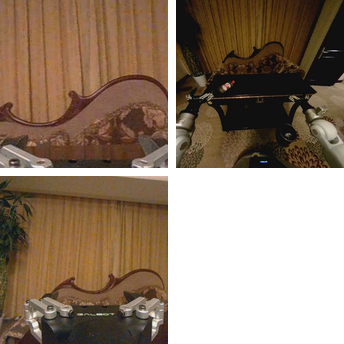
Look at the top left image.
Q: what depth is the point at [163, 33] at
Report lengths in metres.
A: 2.51 meters
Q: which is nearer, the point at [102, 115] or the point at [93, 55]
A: the point at [102, 115]
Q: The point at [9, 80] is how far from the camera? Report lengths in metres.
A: 2.52 meters
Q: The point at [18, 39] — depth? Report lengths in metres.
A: 2.52 meters
